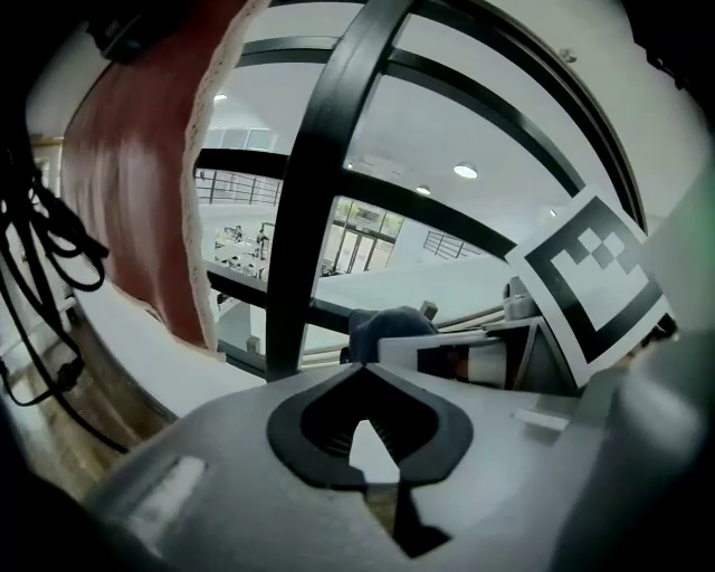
closer: the spot at pixel (335, 268) or the spot at pixel (470, 146) = The spot at pixel (470, 146)
farther of the spot at pixel (399, 172) and the spot at pixel (428, 293) = The spot at pixel (399, 172)
real distance the spot at pixel (339, 242) to the spot at pixel (402, 242) = 3.0 meters
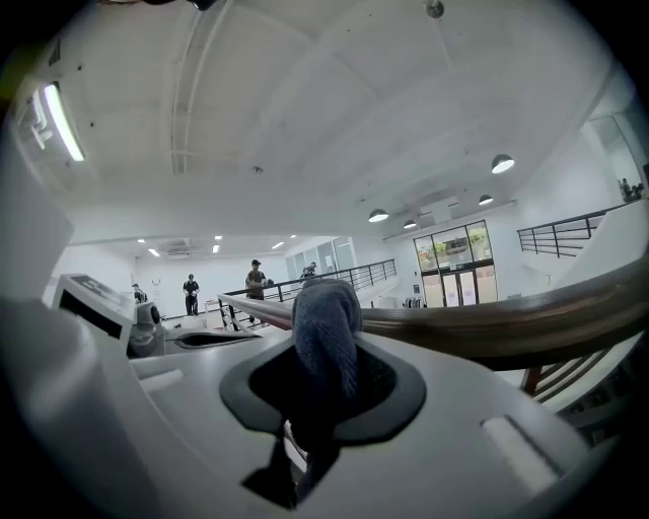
closer: the spot at pixel (323, 141) or the spot at pixel (469, 296) = The spot at pixel (323, 141)
farther of the spot at pixel (451, 250) and the spot at pixel (206, 201) = The spot at pixel (451, 250)
real distance the spot at pixel (343, 146) to the spot at pixel (451, 250) = 6.4 meters
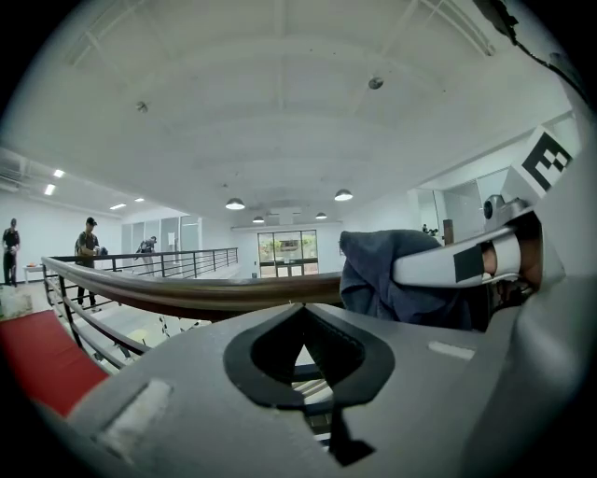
closer: the spot at pixel (244, 112) or the spot at pixel (383, 144) = The spot at pixel (244, 112)
farther of the spot at pixel (272, 143) and the spot at pixel (280, 160) = The spot at pixel (280, 160)
real distance the spot at pixel (280, 160) to the spot at pixel (383, 144) = 2.8 meters
